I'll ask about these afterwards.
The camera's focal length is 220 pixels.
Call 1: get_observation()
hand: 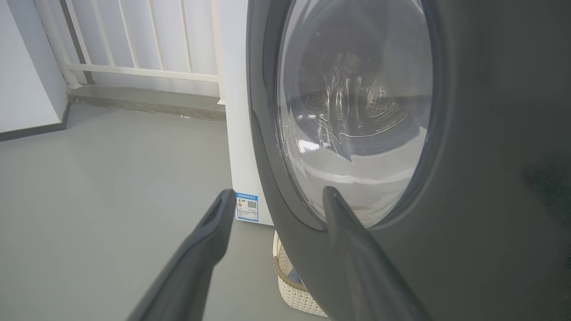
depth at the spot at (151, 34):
46.2 inches
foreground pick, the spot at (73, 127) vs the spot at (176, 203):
the spot at (176, 203)
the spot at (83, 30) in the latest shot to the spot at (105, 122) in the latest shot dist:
23.0 inches
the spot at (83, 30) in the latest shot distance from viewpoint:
48.3 inches
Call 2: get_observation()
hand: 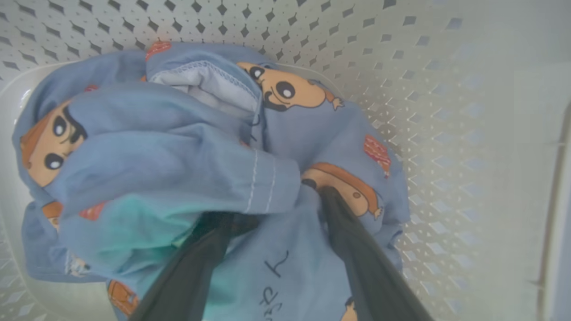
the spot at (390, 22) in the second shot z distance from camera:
5.9 inches
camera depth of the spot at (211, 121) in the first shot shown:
50.9 inches
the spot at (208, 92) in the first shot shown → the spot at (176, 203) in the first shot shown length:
33.9 inches
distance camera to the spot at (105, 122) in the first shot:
47.0 inches
